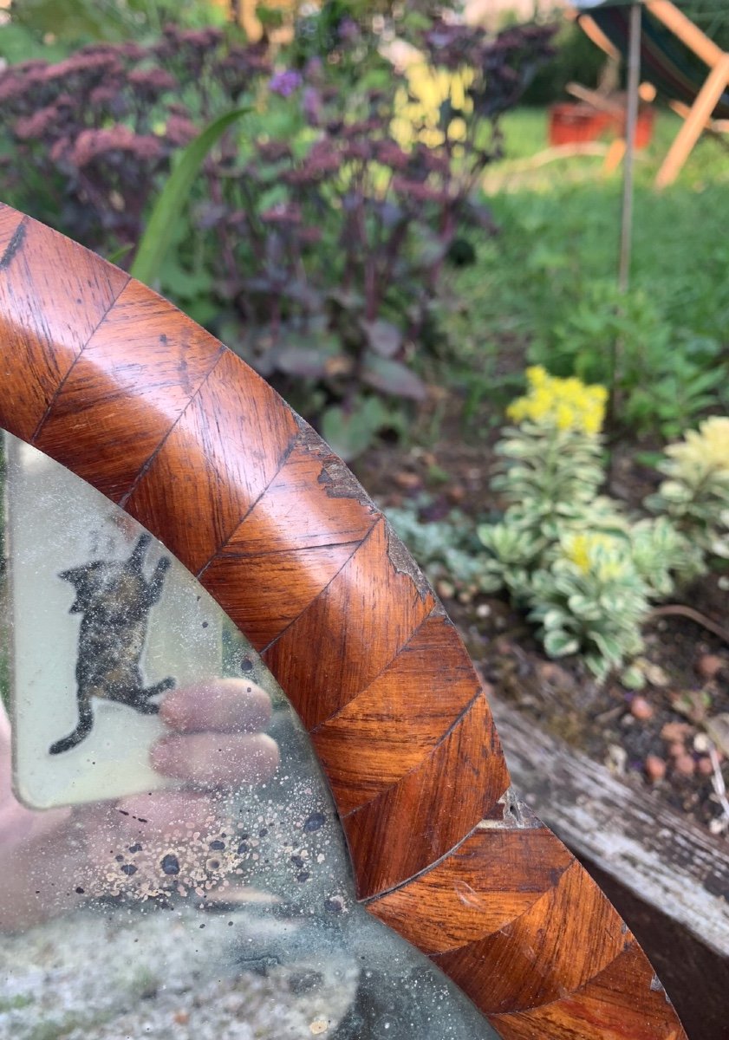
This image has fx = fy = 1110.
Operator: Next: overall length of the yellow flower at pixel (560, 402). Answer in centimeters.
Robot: Somewhere around 6.3 centimetres.
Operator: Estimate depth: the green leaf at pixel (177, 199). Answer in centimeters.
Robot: Approximately 65.8 centimetres.
